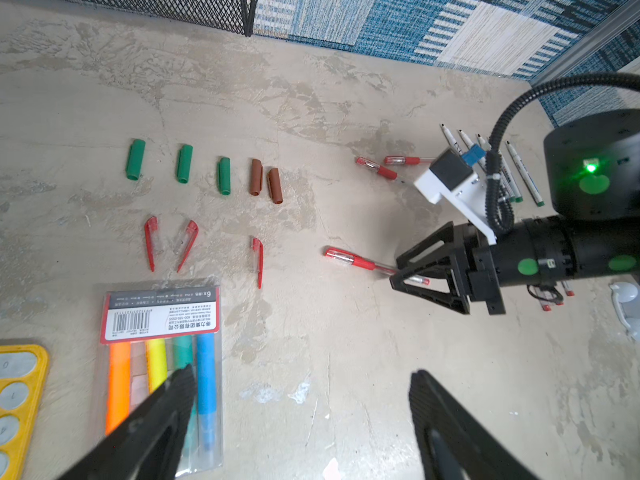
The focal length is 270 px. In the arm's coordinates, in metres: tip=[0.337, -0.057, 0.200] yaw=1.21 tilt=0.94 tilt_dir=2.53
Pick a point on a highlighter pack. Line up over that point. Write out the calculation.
Highlighter pack: pixel (159, 316)
Where the gripper would land: (244, 373)
Offset right in the picture: about -0.077 m
Offset up in the picture: about 0.043 m
Picture right, in the arm's axes = (cos(yaw), sin(yaw)) = (cos(1.21), sin(1.21)) = (0.353, 0.936)
Picture up, in the arm's axes = (-sin(yaw), cos(yaw)) = (-0.936, 0.353)
Move = offset right * picture right + offset up * picture up = -0.077 * (0.353, 0.936) + 0.043 * (-0.936, 0.353) = (-0.067, -0.057) m
Target = tip + move = (0.337, -0.057) + (-0.067, -0.057) = (0.270, -0.114) m
Length of the move = sqrt((-0.067)^2 + (-0.057)^2) = 0.088 m
Lined up before moving (within 0.02 m)? 0.088 >= 0.02, so no
